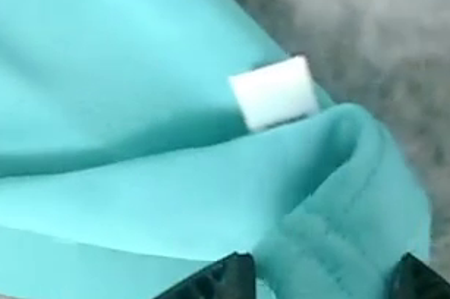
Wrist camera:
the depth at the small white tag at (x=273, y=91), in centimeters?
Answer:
It's about 12.5 centimeters away.
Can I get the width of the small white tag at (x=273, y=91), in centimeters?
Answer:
Somewhere near 1.5 centimeters.
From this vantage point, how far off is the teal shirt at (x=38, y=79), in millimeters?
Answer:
126 millimeters.
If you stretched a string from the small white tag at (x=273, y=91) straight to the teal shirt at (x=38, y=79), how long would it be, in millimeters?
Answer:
45 millimeters
